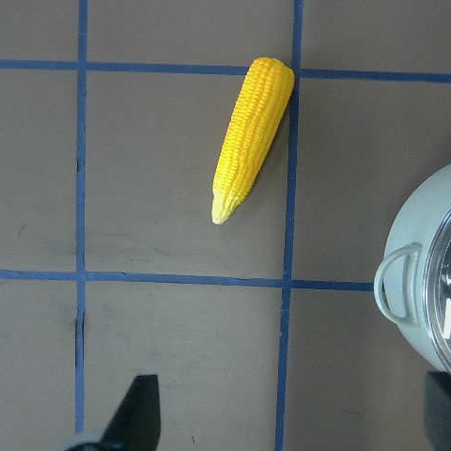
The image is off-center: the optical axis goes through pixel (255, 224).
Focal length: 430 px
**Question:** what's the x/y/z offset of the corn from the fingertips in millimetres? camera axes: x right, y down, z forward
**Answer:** [-4, -186, 280]

